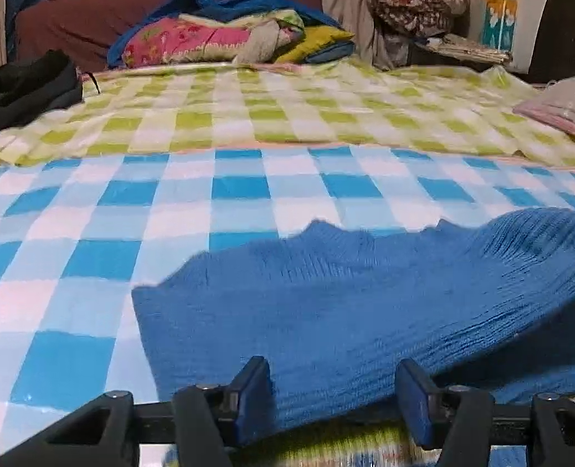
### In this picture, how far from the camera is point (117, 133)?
About 54.6 centimetres.

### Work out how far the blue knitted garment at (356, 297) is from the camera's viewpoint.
About 22.3 centimetres.

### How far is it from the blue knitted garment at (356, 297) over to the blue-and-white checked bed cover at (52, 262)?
About 22.7 centimetres.

